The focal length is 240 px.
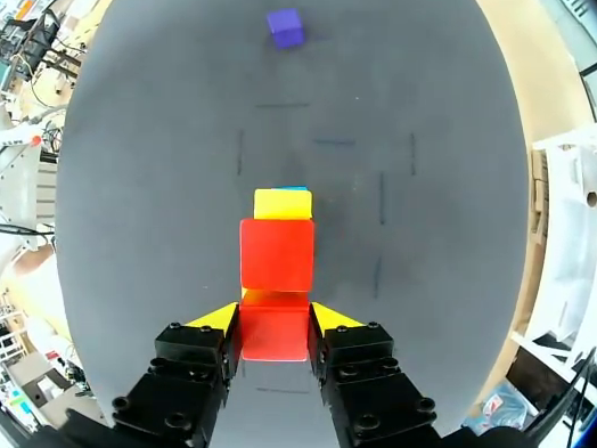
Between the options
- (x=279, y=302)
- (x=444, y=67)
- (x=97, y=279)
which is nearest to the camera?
(x=279, y=302)

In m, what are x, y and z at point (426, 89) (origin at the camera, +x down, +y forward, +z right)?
(-0.138, 0.196, 0.136)

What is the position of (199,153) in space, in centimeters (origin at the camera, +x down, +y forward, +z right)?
(-6.9, 21.5, -9.6)

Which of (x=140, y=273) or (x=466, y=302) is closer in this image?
(x=466, y=302)

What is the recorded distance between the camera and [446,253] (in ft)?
0.675

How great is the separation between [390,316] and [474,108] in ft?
0.796

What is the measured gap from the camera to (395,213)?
0.207m

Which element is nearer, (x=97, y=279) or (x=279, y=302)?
(x=279, y=302)

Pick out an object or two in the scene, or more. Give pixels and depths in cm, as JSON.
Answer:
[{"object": "red cube", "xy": [276, 336], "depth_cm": 9.8}]

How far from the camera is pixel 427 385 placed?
21.5 centimetres

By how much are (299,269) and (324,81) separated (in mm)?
191

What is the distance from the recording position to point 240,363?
22.8cm

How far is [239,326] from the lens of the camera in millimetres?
95

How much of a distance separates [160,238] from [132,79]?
21.6 centimetres

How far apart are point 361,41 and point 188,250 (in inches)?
11.25

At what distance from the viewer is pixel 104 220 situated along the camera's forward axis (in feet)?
0.751

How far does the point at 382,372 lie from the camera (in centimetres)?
5.9

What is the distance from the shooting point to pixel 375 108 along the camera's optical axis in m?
0.202
